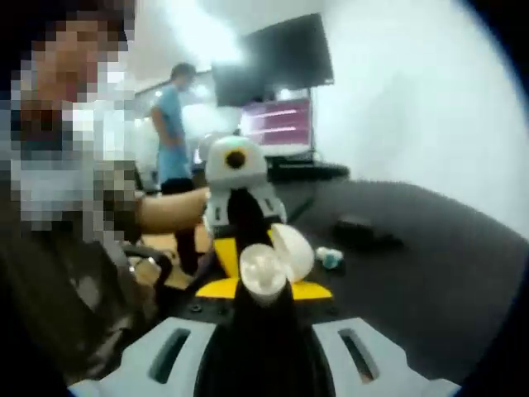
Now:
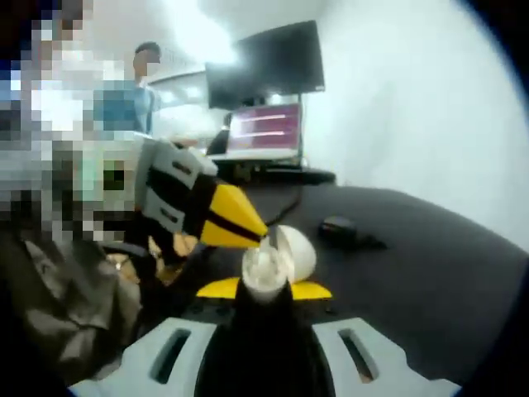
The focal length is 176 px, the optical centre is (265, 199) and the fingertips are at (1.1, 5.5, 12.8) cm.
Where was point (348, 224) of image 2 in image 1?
[364, 221]
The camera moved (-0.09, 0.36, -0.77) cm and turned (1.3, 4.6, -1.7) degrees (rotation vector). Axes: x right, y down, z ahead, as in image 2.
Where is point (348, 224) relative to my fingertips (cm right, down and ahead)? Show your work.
Match in image 1: (364, 221)
Lens distortion: too large to triangulate
Depth ≈ 22.3 cm
Right of the camera ≈ 11.6 cm
Down from the camera ≈ 3.5 cm
Offset = (right, down, depth) - fingertips = (11.6, 3.5, 22.3) - (1.1, 5.5, 12.8) = (10.5, -2.0, 9.5) cm
Would the fingertips close on that exact spot? no
